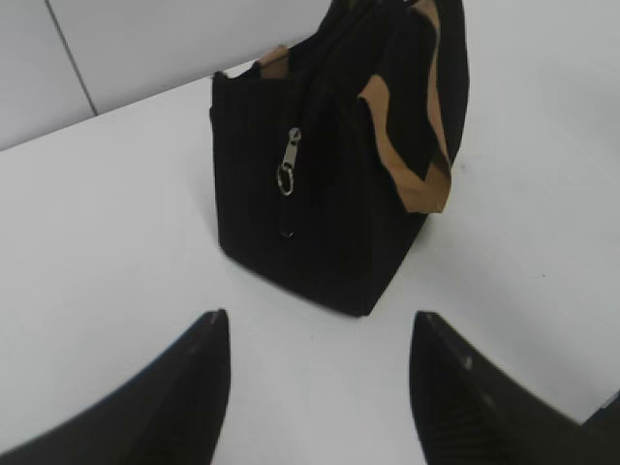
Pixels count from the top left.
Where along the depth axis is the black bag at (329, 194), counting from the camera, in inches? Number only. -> 12.6
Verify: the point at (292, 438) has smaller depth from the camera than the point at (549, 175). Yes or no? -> Yes
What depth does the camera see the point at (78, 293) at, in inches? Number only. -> 17.5
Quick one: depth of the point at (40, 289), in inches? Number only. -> 17.8
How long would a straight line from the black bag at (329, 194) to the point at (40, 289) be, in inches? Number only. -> 12.2
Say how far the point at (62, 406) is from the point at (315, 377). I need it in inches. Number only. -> 7.9
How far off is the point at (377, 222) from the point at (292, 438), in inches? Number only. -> 6.6
